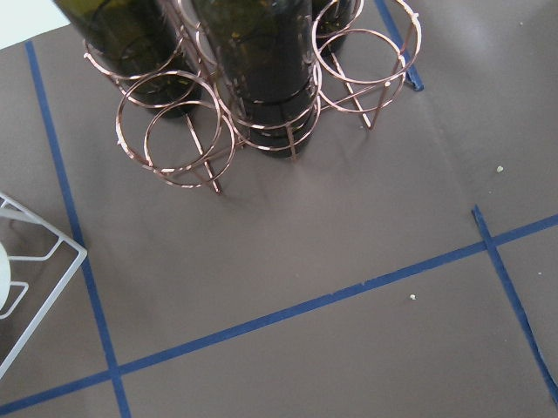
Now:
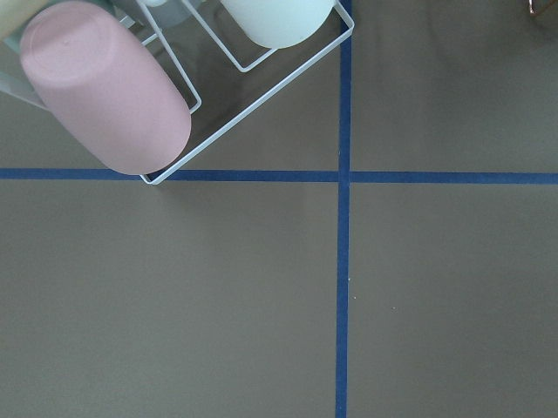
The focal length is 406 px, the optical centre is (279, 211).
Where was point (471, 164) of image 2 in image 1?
[211, 329]
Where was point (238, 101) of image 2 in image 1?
[8, 340]
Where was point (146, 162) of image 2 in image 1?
out of view
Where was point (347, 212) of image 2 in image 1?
[122, 407]
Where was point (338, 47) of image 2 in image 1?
[78, 269]
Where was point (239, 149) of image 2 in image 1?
[18, 381]
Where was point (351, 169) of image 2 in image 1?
[115, 367]
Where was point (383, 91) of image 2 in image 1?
[123, 293]
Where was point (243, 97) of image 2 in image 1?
[11, 335]
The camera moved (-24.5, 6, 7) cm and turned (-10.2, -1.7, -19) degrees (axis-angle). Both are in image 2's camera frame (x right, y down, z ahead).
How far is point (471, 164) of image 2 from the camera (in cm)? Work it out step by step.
Match in image 1: (211, 329)
Lens distortion: small
Corrected for the turn = (211, 329) rotated by (10.2, 1.7, 19) degrees = (203, 229)
Parallax in x = 203 - 471 = -268 px
Pixels from centre = 203 - 279 = -76 px
Depth = (focal length × move right - pixels from centre × move ahead) / parallax = (406 × (-24.5) - (-76) × 7) / (-268) = (-9947 - (-532)) / (-268) = -9415 / (-268) = 35.1 cm
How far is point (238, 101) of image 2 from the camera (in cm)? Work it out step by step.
Match in image 1: (8, 340)
Lens distortion: small
Corrected for the turn = (8, 340) rotated by (10.2, 1.7, 19) degrees = (16, 175)
Parallax in x = 16 - 238 = -222 px
Pixels from centre = 16 - 279 = -263 px
Depth = (focal length × move right - pixels from centre × move ahead) / parallax = (406 × (-24.5) - (-263) × 7) / (-222) = (-9947 - (-1841)) / (-222) = -8106 / (-222) = 36.5 cm
